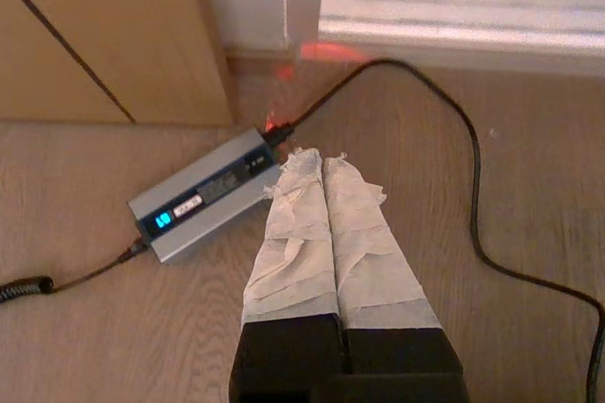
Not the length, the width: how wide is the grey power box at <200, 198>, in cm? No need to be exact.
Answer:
The grey power box at <200, 198> has a width of 10 centimeters.
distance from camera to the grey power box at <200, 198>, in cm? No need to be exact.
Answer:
From the lens, the grey power box at <200, 198> is about 64 centimeters away.
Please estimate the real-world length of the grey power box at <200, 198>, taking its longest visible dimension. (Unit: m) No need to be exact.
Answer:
The length of the grey power box at <200, 198> is about 0.22 meters.
